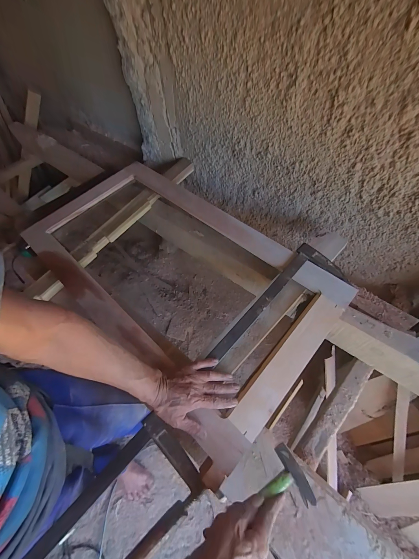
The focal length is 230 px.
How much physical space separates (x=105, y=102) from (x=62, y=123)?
52.0cm

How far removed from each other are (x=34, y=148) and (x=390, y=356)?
5.638ft

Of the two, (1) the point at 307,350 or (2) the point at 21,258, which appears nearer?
(1) the point at 307,350

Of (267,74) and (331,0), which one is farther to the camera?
(267,74)

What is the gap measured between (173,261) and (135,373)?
1100 mm

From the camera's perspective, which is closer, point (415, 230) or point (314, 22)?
point (314, 22)

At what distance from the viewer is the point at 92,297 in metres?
0.60

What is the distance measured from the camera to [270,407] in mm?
450

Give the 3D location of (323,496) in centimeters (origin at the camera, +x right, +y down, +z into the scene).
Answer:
(20.8, 39.5, 41.3)

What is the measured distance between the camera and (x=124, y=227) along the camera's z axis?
0.78 meters

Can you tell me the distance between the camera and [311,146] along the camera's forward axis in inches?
23.98

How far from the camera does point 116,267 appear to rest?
1.52m

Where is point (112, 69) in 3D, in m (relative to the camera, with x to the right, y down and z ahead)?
(-0.364, -0.787, 0.850)

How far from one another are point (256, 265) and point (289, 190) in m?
0.29

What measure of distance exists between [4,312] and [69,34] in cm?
127.8

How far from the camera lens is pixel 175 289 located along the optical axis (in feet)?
4.53

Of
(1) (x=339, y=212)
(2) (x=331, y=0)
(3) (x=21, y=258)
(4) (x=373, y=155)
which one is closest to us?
(2) (x=331, y=0)

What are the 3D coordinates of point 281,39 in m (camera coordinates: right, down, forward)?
(0.154, -0.516, 0.488)

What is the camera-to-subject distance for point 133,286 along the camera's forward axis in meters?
1.39

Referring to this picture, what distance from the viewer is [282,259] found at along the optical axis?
2.018 ft

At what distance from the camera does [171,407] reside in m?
0.42

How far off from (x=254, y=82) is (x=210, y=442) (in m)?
0.83

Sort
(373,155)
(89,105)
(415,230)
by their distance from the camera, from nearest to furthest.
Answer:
(373,155) < (415,230) < (89,105)
